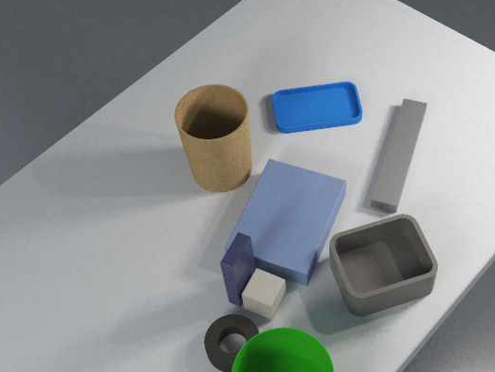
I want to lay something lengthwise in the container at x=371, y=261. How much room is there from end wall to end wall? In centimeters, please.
10
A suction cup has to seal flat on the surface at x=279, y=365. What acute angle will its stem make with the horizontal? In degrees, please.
90
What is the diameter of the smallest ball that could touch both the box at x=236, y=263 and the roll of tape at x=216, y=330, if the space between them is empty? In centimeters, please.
2
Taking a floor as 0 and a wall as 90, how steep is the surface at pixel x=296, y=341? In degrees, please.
88
